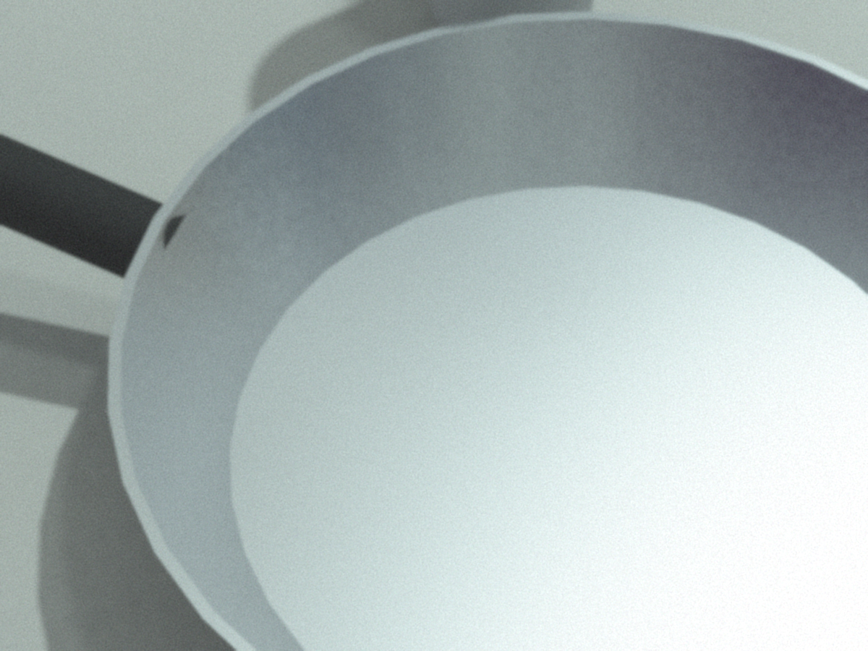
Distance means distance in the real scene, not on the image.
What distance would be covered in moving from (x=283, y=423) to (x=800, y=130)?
0.162m

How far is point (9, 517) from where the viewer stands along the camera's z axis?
576mm

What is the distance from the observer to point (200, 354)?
585mm

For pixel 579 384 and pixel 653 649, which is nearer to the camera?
pixel 653 649

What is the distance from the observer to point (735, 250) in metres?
0.632

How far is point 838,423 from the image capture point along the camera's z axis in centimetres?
59.5

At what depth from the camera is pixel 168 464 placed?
0.551 metres

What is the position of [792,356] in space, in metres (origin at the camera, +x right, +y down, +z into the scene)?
(0.094, 0.008, 0.609)

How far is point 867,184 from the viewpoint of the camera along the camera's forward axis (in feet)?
2.031

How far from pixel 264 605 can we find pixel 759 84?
0.200m

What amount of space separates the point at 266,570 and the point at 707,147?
0.176 meters

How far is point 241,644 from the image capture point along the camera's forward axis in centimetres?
50.1

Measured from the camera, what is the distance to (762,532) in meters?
0.573

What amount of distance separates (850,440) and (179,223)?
0.179 m

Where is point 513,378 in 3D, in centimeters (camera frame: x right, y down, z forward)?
(2.1, 1.4, 60.2)

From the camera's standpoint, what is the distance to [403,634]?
0.552 m

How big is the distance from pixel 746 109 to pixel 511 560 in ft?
0.489

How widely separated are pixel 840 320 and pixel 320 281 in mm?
139

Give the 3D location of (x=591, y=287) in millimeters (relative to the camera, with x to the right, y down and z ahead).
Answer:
(42, -10, 623)

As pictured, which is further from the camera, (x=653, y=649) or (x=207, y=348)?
(x=207, y=348)
